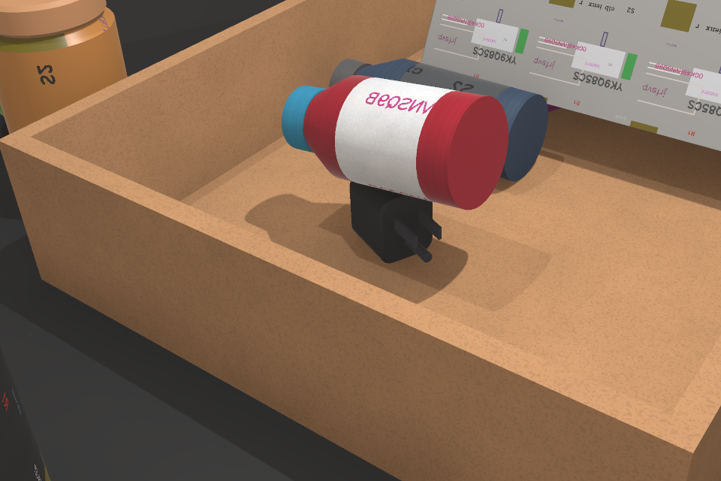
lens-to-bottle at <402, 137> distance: 363 millimetres
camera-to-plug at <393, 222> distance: 406 millimetres
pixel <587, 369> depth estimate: 358 millimetres
